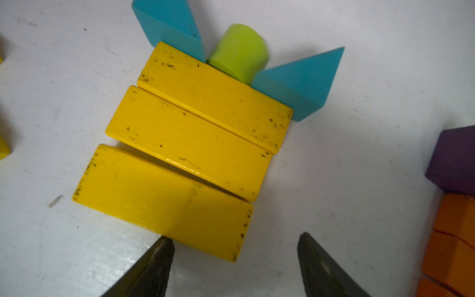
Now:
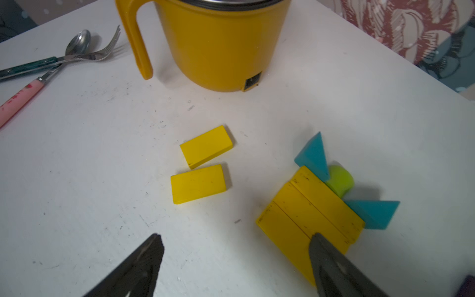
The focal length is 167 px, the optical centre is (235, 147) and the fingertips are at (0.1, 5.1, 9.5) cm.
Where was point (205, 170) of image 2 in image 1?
out of view
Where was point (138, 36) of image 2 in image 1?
out of view
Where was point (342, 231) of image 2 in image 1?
[254, 139]
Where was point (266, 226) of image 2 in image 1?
[95, 198]
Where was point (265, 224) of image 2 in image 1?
[91, 197]
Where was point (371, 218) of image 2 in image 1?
[302, 96]
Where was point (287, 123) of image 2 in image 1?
out of view
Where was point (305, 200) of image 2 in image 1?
[174, 109]
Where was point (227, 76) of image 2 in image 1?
out of view
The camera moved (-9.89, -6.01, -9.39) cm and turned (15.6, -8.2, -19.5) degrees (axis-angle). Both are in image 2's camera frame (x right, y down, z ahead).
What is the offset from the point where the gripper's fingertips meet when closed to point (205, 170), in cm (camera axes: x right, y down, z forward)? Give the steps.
In image 1: out of view, so can't triangulate
Estimated depth: about 19.8 cm
Right of the camera = (x - centre x) * depth / focal length = (205 - 235) * 19.8 / 167 = -3.6 cm
Down from the camera = (y - centre y) * depth / focal length = (170 - 147) * 19.8 / 167 = 2.7 cm
From the fingertips = (right, down, depth) - fingertips = (-3.6, 2.7, 19.8) - (0.1, 5.1, 9.5) = (-3.7, -2.4, 10.3) cm
Would closing now pinch that exact spot? no
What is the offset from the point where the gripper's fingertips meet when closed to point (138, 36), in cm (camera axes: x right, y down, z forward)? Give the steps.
In image 1: out of view, so can't triangulate
Estimated depth: about 17.1 cm
Right of the camera: about -10.0 cm
Down from the camera: about -10.6 cm
From the fingertips = (right, down, depth) - fingertips = (-10.0, -10.6, 17.1) - (0.1, 5.1, 9.5) = (-10.1, -15.7, 7.6) cm
Would closing now pinch that exact spot? no
